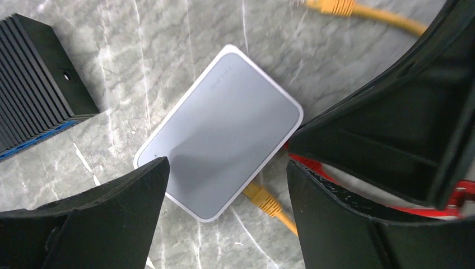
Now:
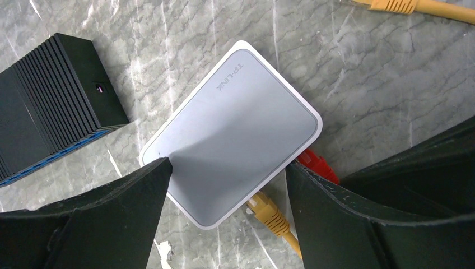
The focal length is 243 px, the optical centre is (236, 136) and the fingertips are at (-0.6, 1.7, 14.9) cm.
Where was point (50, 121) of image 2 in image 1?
[7, 112]
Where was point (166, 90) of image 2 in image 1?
[140, 78]
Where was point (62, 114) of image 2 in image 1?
[23, 103]
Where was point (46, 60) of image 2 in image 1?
[1, 43]
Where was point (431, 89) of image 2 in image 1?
[366, 75]
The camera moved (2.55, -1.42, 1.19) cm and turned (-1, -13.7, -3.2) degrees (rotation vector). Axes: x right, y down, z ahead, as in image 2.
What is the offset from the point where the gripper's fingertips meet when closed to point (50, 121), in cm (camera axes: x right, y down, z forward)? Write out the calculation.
Same point in image 1: (7, 112)
Lens distortion: small
Corrected for the turn = (7, 112) rotated by (1, 13.7, 3.2) degrees = (99, 103)
Parallax in x = 99 - 50 = 49 px
Pixels from centre = 99 - 236 = -137 px
Depth = (focal length · move right - pixels from centre · move ahead) / parallax = (243 · 2.55 - (-137) · 1.19) / 49 = (619.65 - (-163.03)) / 49 = 782.68 / 49 = 16.0 cm
Right of the camera ≈ -12.5 cm
Down from the camera ≈ -1.0 cm
From the fingertips = (right, down, depth) - fingertips = (-12.5, -1.0, 16.0) - (-0.6, 1.7, 14.9) = (-11.9, -2.7, 1.1) cm
Between the fingers? no
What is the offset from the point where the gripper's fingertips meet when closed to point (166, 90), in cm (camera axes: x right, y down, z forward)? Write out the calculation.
Same point in image 1: (140, 78)
Lens distortion: small
Corrected for the turn = (140, 78) rotated by (1, 13.7, 3.2) degrees = (205, 74)
Parallax in x = 205 - 166 = 39 px
Pixels from centre = 205 - 236 = -31 px
Depth = (focal length · move right - pixels from centre · move ahead) / parallax = (243 · 2.55 - (-31) · 1.19) / 39 = (619.65 - (-36.89)) / 39 = 656.54 / 39 = 16.8 cm
Right of the camera = (x - centre x) · depth / focal length = (166 - 236) · 16.8 / 243 = -4.8 cm
Down from the camera = (y - centre y) · depth / focal length = (90 - 136) · 16.8 / 243 = -3.2 cm
From the fingertips = (right, down, depth) - fingertips = (-4.8, -3.2, 16.8) - (-0.6, 1.7, 14.9) = (-4.2, -4.9, 1.9) cm
Between the fingers? no
